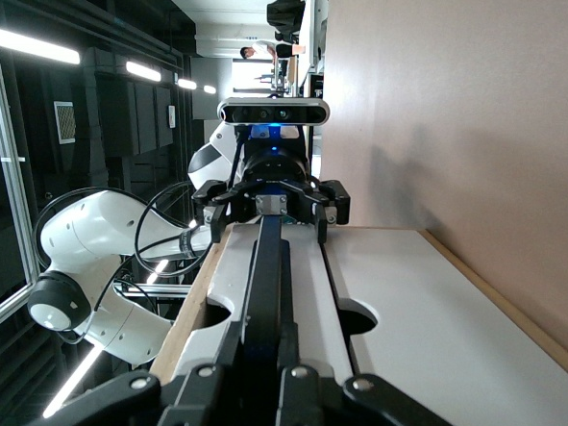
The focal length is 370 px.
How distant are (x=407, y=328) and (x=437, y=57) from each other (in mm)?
275

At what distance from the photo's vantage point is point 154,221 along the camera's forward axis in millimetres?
537

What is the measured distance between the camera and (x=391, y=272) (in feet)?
0.872

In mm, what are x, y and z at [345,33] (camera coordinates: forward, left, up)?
(880, -147, 431)

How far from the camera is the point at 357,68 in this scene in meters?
0.727

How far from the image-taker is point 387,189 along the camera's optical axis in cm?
51.1

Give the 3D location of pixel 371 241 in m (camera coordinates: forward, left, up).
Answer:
(0.326, -0.077, -0.025)

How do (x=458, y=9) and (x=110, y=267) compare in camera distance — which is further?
(x=110, y=267)

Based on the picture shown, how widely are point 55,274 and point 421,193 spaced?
0.543 meters

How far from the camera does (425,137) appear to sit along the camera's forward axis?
0.382 m

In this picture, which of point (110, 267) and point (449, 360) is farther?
point (110, 267)

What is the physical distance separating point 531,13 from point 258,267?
22.3cm

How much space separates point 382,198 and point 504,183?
0.293m

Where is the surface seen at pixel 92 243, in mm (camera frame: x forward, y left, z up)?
(532, 273, -44)

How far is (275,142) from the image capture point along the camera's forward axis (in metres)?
0.364

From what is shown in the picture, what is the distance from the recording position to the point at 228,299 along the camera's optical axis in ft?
0.717

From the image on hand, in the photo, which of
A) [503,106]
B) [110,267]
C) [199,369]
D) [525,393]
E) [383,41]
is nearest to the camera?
[199,369]

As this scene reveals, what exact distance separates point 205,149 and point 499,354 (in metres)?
0.411

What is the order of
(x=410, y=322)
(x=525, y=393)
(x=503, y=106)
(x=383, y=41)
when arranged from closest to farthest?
1. (x=525, y=393)
2. (x=410, y=322)
3. (x=503, y=106)
4. (x=383, y=41)

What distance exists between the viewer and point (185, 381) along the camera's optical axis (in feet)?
0.371

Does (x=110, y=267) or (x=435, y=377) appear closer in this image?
(x=435, y=377)

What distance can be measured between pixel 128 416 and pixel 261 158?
0.903 ft

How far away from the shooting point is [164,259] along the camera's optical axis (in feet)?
1.735
